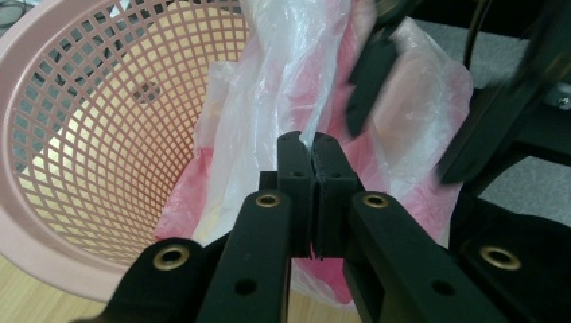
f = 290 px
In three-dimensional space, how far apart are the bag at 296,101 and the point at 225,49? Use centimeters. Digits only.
18.5
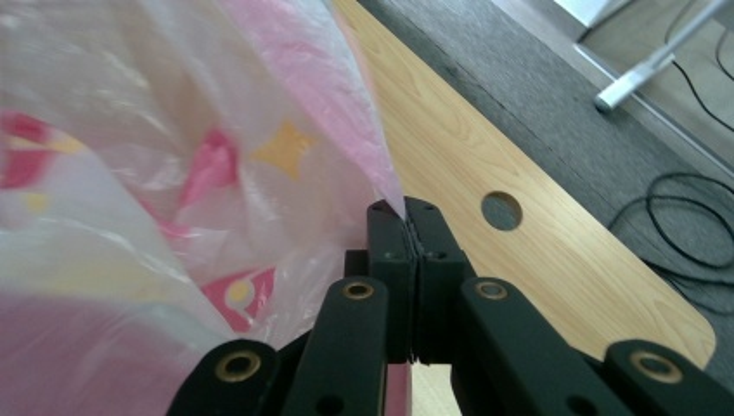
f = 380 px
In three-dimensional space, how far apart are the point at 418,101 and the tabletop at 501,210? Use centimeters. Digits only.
16.9
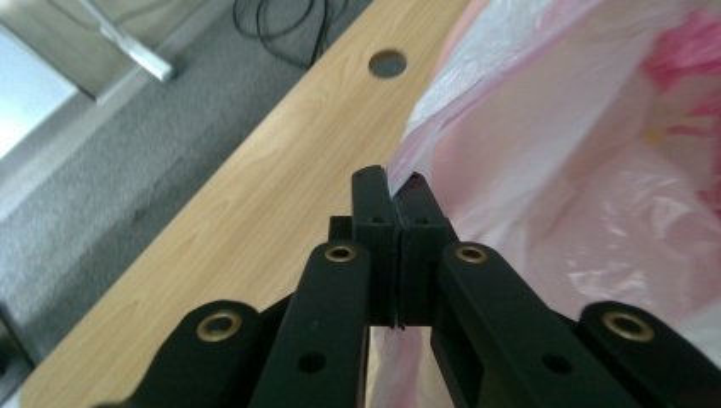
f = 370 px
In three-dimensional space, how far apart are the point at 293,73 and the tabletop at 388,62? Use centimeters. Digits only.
92.5
